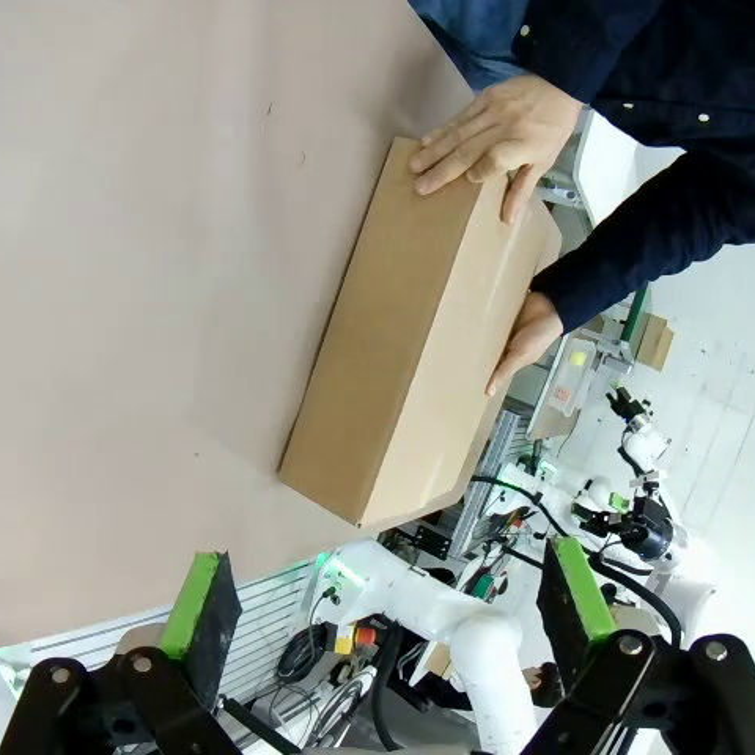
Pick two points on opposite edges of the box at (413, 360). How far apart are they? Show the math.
Real span ≈ 32.0 cm
Endpoints: (352, 523), (480, 184)
Apparent span = √((480 - 352)² + (523 - 184)²) = 362 px
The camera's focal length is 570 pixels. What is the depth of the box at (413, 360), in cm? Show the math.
Distance from the camera = focal length · real span / apparent span = 570 · 32.0 / 362 = 50.4 cm
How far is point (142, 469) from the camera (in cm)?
41.0
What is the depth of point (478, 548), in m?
2.19
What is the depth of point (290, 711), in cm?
105.2
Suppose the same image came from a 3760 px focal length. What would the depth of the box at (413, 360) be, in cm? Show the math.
Distance from the camera = focal length · real span / apparent span = 3760 · 32.0 / 362 = 332.4 cm
